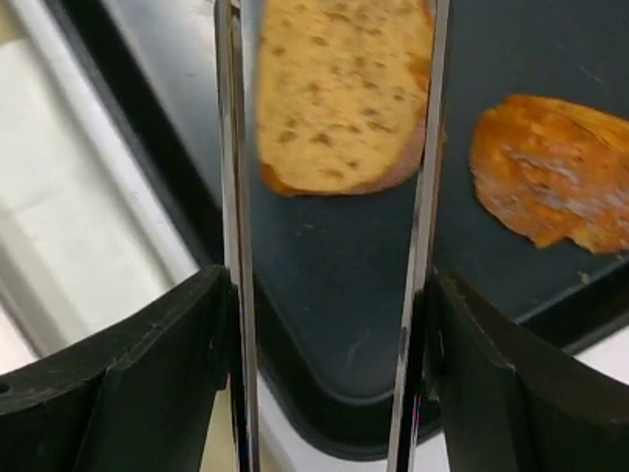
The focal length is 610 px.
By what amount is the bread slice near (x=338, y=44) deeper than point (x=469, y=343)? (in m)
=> 0.128 meters
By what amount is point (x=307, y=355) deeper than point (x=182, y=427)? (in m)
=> 0.154 meters
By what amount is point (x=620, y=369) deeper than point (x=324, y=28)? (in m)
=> 0.057 meters
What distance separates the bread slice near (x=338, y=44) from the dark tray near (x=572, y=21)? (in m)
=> 0.107 meters
